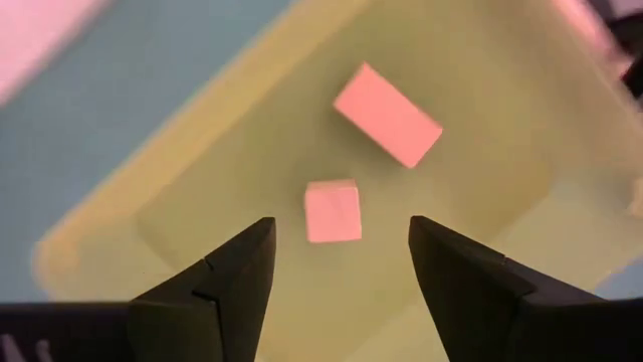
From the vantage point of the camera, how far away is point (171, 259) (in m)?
0.219

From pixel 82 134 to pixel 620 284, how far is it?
0.370 metres

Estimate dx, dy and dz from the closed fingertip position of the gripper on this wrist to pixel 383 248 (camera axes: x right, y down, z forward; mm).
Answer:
(33, 29, 110)

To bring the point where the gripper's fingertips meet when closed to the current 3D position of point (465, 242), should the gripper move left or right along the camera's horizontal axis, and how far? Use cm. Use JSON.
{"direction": "right", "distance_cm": 2.8}

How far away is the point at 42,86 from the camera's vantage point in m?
0.202

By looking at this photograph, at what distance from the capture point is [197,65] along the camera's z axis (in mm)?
201

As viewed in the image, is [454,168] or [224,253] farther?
[454,168]

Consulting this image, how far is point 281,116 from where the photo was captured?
0.670 ft

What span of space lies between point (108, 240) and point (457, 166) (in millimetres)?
237

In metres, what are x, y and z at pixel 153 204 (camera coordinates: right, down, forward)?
(-0.109, 0.017, 0.214)

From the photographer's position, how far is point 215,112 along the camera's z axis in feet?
0.672

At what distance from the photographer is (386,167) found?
21.0 cm

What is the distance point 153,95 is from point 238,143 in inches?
2.40

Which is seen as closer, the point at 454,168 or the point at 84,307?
the point at 84,307

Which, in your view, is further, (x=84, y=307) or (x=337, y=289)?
(x=337, y=289)

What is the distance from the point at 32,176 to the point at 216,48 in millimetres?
147

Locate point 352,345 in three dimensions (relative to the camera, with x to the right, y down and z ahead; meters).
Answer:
(0.024, 0.118, 0.229)

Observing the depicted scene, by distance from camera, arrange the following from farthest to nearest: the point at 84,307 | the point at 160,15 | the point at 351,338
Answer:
the point at 351,338
the point at 160,15
the point at 84,307

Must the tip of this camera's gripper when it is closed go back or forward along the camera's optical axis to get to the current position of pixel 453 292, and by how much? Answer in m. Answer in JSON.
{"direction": "back", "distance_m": 0.029}

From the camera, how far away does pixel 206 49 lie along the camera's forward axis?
199 mm

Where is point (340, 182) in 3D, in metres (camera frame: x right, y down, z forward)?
(0.013, 0.003, 0.202)

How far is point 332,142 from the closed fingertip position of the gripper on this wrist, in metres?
0.106

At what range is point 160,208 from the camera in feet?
0.702

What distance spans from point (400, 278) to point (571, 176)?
0.418 ft

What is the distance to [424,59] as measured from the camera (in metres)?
0.198

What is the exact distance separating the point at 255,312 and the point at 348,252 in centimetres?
14.4

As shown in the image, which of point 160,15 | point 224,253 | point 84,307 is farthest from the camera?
point 160,15
